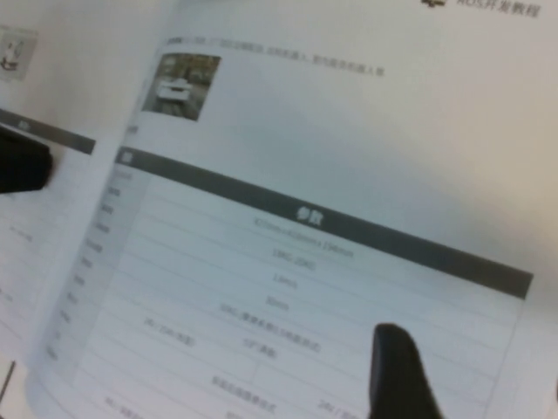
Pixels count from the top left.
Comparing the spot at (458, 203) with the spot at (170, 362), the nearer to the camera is the spot at (458, 203).
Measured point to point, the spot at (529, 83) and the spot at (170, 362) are 17 centimeters apart.
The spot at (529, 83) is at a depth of 18 centimeters.
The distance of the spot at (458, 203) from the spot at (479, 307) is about 3 centimeters.
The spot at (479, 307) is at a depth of 17 centimeters.
